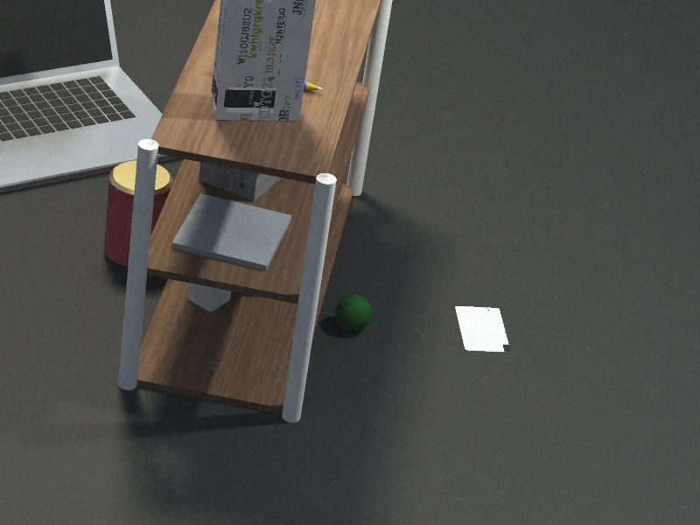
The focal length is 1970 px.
Prompt: Check which of the spot at (57,185) and the tile located at (232,232) is farther from the camera. Answer in a sentence.
Response: Comparing the tile located at (232,232) and the spot at (57,185), the more distant object is the spot at (57,185).

Prompt: distance from camera to the ball located at (353,313)? In m, please. Answer in a sentence.
Response: Along the camera's viewing axis, the ball located at (353,313) is 2.24 metres out.

Prompt: Camera-to-card located at (482,329) range? In m, please. Answer in a sentence.
Response: The camera is separated from the card located at (482,329) by 2.31 metres.

Prompt: Estimate the distance from the camera to the spot at (75,157). In m, please. Answer in a sentence.
Response: The distance between the lens and the spot at (75,157) is 2.48 metres.

Prompt: Taking 1.2 metres as the threshold, is the spot at (283,65) beyond it from the camera? (yes/no)
Response: yes

Prompt: Say which is more distant from the camera: the spot at (236,518) or the spot at (1,175). Answer in a sentence.
Response: Of the spot at (236,518) and the spot at (1,175), the one farther from the camera is the spot at (1,175).

Prompt: Checking: how far is the spot at (79,6) from my camera right now? In m, please. Answer in a sentence.
Response: In this image, the depth of the spot at (79,6) is roughly 2.64 metres.

Prompt: Along the viewing direction, how far away is the spot at (338,222)? In m, please. Answer in a sentence.
Response: The depth at the spot at (338,222) is 2.44 metres.

